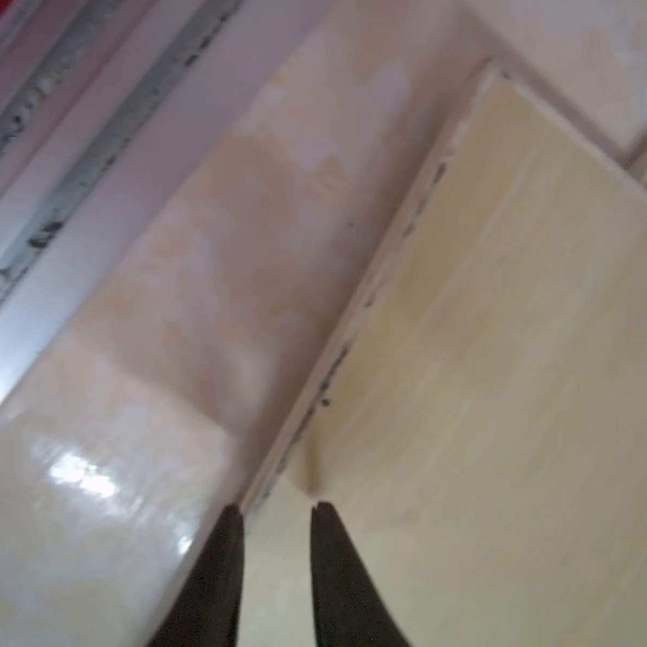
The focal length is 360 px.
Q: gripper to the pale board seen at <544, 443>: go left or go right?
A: right
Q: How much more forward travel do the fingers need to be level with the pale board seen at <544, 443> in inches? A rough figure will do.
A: 1 in
